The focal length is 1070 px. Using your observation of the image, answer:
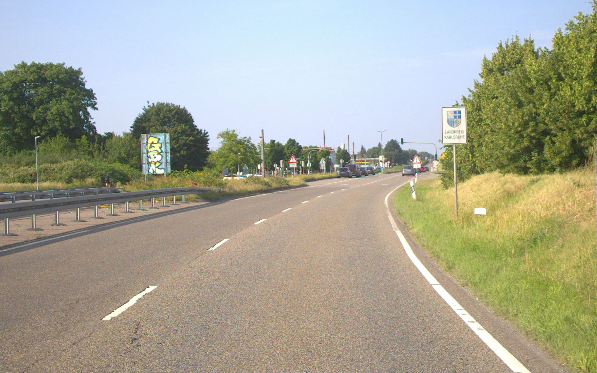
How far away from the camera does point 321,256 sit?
18.1 metres

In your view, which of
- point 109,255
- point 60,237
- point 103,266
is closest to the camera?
point 103,266

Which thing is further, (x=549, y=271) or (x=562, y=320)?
(x=549, y=271)

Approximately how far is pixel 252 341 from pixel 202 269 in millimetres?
6259

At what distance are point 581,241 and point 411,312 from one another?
13.6 ft

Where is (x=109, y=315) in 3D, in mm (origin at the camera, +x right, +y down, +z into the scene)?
(-1902, 1339, 10829)

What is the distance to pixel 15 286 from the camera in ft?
43.9

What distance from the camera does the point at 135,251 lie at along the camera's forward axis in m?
18.7

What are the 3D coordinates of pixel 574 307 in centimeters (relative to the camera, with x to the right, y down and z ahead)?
(267, 119, 1023)

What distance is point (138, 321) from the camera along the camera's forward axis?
10420mm

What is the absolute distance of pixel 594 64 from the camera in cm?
3301

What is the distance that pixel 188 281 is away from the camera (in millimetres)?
13982

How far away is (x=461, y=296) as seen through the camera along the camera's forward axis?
1272cm

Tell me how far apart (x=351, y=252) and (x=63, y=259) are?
199 inches

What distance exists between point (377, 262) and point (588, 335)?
8555 millimetres

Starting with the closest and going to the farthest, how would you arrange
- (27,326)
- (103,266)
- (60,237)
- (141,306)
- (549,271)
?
1. (27,326)
2. (141,306)
3. (549,271)
4. (103,266)
5. (60,237)

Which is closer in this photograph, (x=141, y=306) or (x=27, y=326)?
(x=27, y=326)

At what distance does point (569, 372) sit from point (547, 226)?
940 centimetres

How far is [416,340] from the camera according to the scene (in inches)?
375

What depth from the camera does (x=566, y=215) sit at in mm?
17390

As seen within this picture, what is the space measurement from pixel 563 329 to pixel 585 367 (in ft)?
4.56

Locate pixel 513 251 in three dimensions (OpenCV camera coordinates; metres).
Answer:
(3.36, 1.06, 16.47)

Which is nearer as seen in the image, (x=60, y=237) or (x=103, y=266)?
(x=103, y=266)
